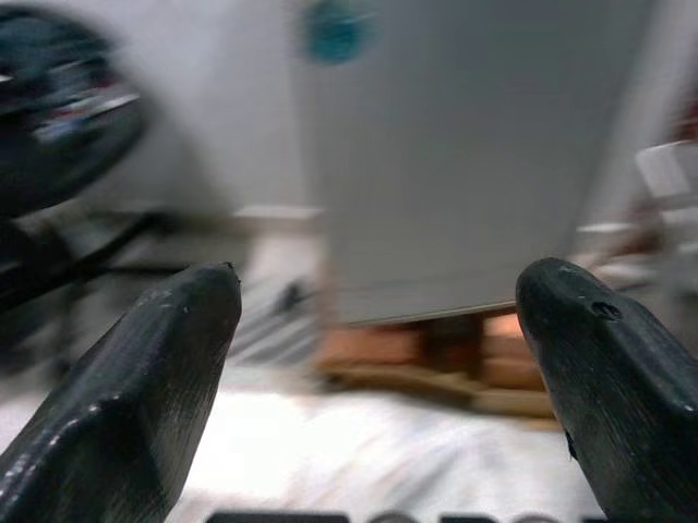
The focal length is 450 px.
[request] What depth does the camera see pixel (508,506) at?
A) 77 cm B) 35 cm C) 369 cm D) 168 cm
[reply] A)
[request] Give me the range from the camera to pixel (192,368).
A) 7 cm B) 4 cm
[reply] A)
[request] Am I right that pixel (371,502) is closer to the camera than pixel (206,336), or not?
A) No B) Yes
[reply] A)
